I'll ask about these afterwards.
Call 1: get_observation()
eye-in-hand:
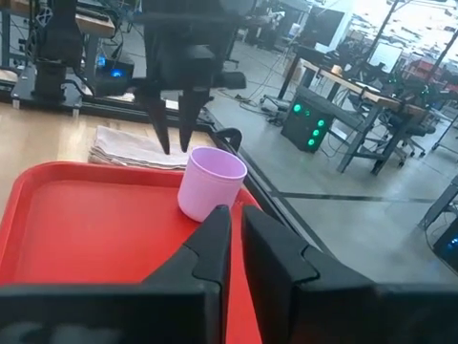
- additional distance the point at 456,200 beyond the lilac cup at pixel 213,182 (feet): 7.7
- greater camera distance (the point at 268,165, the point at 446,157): point at 446,157
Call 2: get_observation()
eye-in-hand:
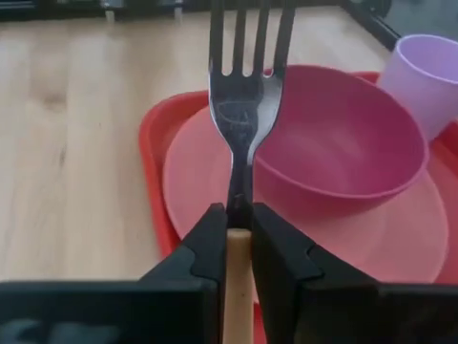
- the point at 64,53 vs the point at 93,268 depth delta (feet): 0.6
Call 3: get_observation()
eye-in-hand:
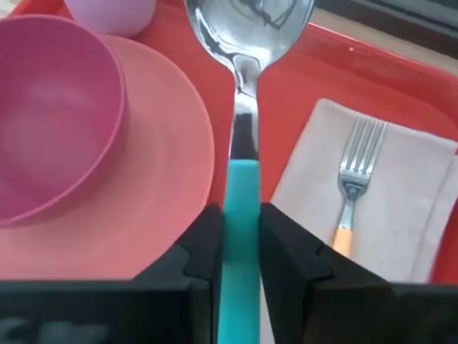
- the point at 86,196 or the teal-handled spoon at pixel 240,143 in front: teal-handled spoon at pixel 240,143
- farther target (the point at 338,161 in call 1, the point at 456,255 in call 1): point at 338,161 in call 1
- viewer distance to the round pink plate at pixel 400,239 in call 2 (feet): 0.9
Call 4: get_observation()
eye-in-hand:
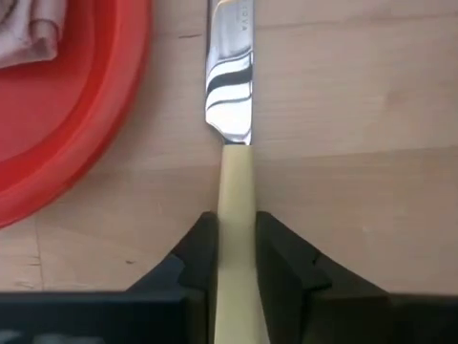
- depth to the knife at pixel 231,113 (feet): 0.3
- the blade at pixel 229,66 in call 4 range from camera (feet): 0.3
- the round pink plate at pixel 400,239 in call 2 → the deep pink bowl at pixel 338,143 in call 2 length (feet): 0.3
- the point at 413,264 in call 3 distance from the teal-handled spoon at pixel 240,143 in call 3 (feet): 0.6
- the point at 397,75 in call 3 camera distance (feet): 0.9
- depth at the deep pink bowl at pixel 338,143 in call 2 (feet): 1.0
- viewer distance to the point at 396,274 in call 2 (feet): 0.8
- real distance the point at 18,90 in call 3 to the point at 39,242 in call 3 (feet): 0.4
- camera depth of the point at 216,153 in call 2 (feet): 1.0
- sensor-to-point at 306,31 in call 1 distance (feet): 12.0
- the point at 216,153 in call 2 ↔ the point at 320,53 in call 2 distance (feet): 0.9
